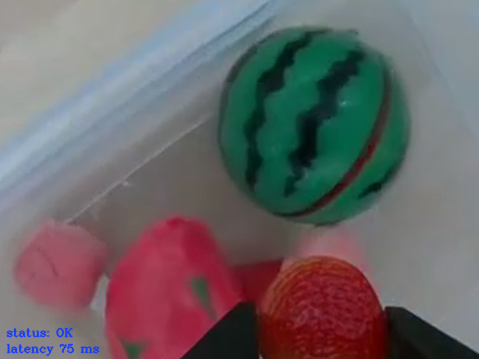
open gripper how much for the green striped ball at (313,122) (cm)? About 5.6 centimetres across.
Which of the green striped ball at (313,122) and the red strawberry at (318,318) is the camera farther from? The green striped ball is more distant.
